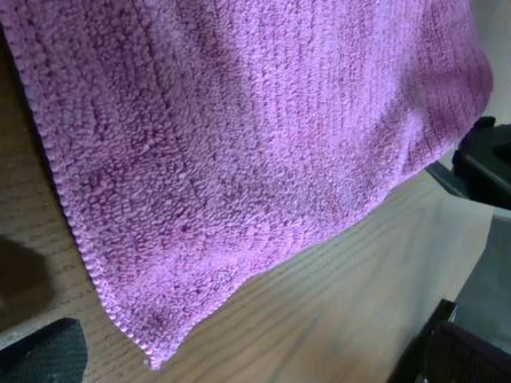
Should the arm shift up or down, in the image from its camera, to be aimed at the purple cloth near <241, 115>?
up
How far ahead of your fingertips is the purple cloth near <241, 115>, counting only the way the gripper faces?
7.0 centimeters
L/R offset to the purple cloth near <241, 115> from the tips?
left: 0.4 centimeters
